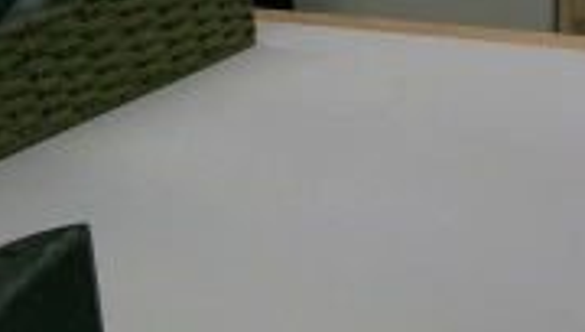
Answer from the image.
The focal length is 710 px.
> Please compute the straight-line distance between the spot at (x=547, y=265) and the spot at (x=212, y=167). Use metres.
A string stretched from the spot at (x=547, y=265) to the spot at (x=212, y=167) would measure 0.188 m.
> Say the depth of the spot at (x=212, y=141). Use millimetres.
The distance between the lens and the spot at (x=212, y=141) is 413 mm.
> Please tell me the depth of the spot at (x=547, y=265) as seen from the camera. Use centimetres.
The distance from the camera to the spot at (x=547, y=265) is 25.8 cm.
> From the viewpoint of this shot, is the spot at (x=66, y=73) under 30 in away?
Yes.
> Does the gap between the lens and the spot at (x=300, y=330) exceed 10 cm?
Yes.
